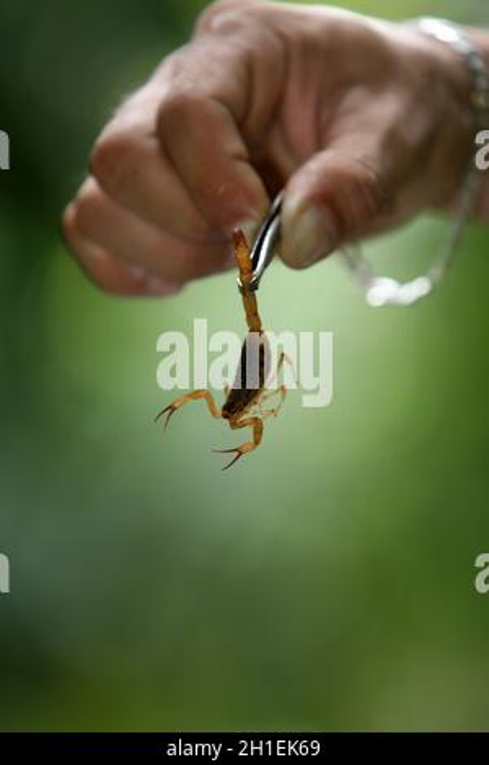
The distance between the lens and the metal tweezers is 446 millimeters.
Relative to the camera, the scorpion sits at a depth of 445 millimeters.
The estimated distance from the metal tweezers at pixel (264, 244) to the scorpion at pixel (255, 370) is 35 millimeters.
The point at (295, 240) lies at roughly 459 millimeters from the camera.
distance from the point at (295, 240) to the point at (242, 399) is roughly 51 millimeters
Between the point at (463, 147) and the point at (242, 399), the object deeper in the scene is the point at (463, 147).
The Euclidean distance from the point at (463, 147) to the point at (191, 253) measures 113 millimeters.
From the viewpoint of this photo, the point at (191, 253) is 598 millimeters away.
